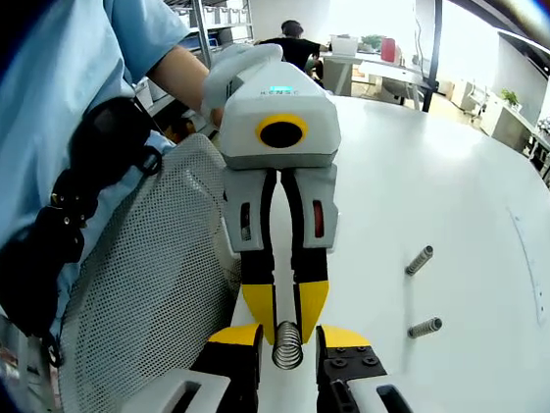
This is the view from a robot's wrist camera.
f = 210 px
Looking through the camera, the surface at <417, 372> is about 13.9 cm away.
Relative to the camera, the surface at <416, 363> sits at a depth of 14.7 cm.
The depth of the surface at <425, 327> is 14.5 cm.
